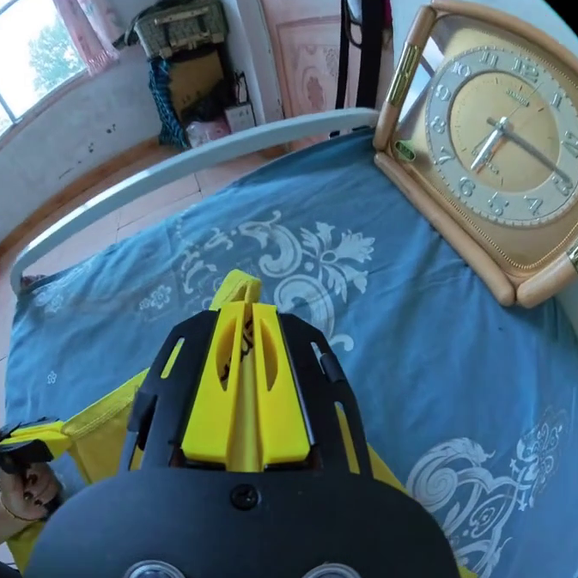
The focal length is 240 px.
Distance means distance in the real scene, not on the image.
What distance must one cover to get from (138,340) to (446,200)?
611 mm

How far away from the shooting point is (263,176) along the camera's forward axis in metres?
0.487

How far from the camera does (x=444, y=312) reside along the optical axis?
1.025ft

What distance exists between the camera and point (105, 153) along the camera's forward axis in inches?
74.42

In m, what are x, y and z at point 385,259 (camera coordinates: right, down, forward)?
(0.151, -0.047, 0.363)

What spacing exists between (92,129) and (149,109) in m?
0.640

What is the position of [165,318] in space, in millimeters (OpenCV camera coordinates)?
(-200, 45, 352)

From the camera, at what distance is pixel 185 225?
44.1cm

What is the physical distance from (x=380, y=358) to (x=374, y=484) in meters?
0.259

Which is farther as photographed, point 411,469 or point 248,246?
point 248,246

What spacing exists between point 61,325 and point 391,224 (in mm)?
679

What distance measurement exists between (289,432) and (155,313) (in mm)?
371

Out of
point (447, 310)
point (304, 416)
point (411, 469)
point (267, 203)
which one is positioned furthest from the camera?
point (267, 203)

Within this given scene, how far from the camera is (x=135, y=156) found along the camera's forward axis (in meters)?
2.041

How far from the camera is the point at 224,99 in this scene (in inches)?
58.19

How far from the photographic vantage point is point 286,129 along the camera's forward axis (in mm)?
408

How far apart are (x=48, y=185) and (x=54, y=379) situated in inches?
118.39

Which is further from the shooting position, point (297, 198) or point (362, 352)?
point (297, 198)

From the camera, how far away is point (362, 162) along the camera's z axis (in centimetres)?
48.1

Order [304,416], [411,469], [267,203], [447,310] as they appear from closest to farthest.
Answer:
[304,416], [411,469], [447,310], [267,203]

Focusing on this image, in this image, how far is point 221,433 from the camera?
5.7cm

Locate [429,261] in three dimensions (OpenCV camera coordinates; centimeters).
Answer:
(22.7, -4.7, 35.6)
